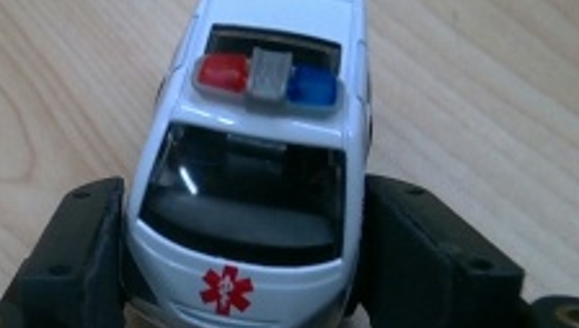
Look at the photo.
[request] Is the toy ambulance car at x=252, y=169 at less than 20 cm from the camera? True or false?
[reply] true
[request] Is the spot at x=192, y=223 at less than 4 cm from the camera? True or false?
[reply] false
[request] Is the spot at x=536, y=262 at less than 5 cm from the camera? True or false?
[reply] false
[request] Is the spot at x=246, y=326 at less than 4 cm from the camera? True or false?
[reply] false
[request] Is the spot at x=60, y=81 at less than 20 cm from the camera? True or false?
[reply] true
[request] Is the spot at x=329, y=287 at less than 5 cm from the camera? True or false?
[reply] false
